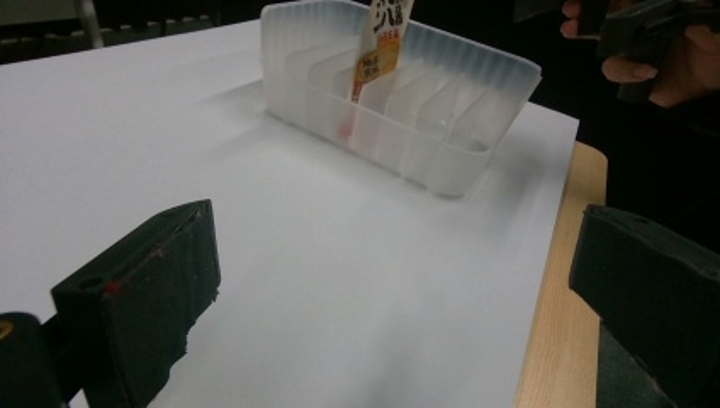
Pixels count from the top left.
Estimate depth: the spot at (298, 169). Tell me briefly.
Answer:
The z-distance from the camera to the spot at (298, 169) is 30.4 centimeters.
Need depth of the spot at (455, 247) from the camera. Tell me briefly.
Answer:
From the viewpoint of this photo, the spot at (455, 247) is 26.7 centimeters away.
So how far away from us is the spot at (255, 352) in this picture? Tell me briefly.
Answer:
The z-distance from the camera to the spot at (255, 352) is 18.2 centimeters.
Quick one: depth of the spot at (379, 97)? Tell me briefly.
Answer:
The spot at (379, 97) sits 30.6 centimeters from the camera.
